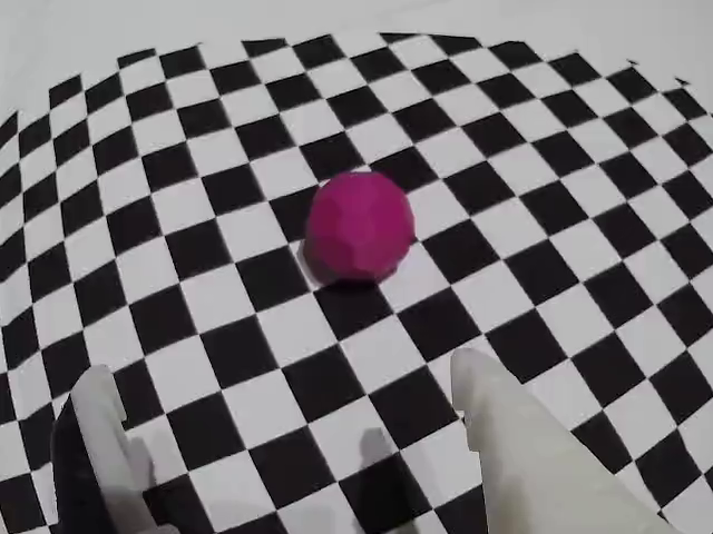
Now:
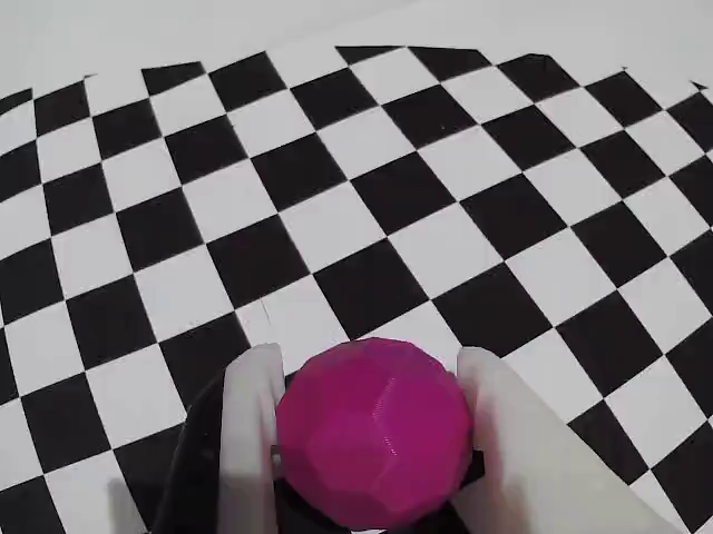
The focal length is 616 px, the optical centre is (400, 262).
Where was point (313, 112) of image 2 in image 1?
[366, 73]
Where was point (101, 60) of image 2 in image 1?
[208, 33]
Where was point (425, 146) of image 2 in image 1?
[438, 95]
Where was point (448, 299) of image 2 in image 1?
[451, 179]
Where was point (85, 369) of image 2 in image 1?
[216, 217]
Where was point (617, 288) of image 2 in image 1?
[559, 179]
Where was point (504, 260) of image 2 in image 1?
[486, 160]
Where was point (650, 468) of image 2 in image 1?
[580, 283]
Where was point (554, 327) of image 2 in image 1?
[516, 197]
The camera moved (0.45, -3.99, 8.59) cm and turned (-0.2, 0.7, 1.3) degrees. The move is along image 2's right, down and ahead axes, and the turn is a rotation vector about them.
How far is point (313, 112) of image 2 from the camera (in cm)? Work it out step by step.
Match in image 1: (366, 73)
Lens distortion: too large to triangulate
Depth ≈ 16.7 cm
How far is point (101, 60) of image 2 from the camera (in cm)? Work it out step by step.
Match in image 1: (208, 33)
Lens distortion: too large to triangulate
Depth ≈ 17.6 cm
